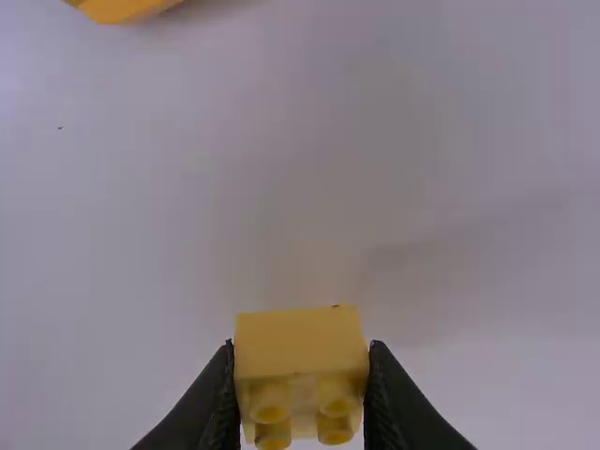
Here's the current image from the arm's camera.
sensor-to-surface at [40, 132] distance ... 10.9 cm
the surface at [337, 262] depth ... 12.5 cm
deeper object, the surface at [160, 35] vs the surface at [128, 208] ... the surface at [128, 208]
range to the surface at [580, 268] ... 12.2 cm
estimated depth of the surface at [270, 164] ... 11.0 cm
the surface at [531, 186] depth from viewpoint ... 11.0 cm
